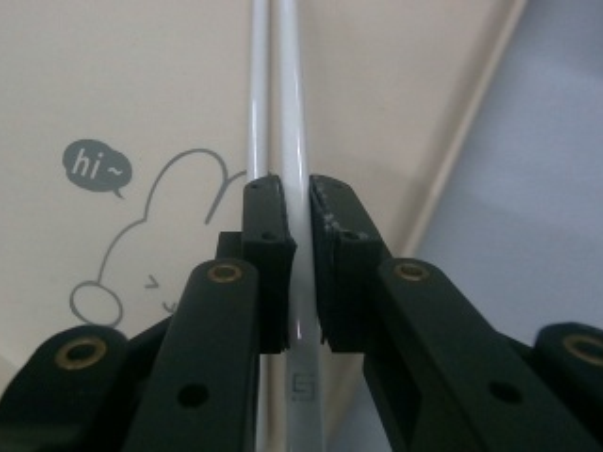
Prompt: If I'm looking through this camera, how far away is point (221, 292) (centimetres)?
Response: 7.0 cm

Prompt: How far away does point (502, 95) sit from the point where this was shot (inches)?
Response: 5.0 in

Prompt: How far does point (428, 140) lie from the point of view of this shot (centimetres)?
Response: 11.9 cm

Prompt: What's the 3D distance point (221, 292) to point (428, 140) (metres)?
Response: 0.079 m

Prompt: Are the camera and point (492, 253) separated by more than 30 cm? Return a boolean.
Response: false

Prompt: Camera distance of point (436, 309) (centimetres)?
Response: 6.7 cm

